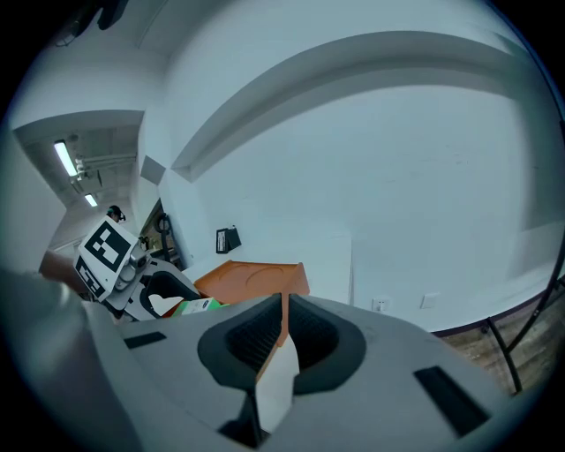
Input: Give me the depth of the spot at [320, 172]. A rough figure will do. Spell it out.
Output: Five hundred ninety millimetres
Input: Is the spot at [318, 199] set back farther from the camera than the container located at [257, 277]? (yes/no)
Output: Yes
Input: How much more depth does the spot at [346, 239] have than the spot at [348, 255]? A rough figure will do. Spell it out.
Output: One hundred thirty-five millimetres
